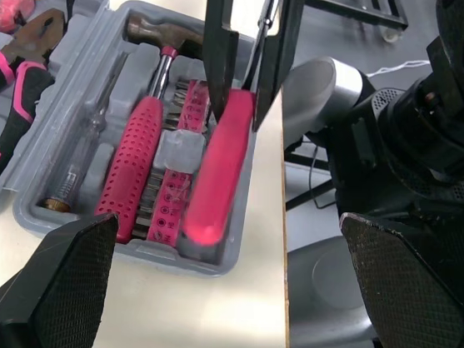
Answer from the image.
**Tell me: the hammer at (131, 165) or the pink tool handle at (214, 188), which is nearer the camera?**
the pink tool handle

**What is the true length of the pink tool handle at (214, 188), not its size in pixels?**
around 3.3 in

**Would the pink tool handle at (214, 188) make it through a 1.5 in-wide passage? Yes or no?**
yes

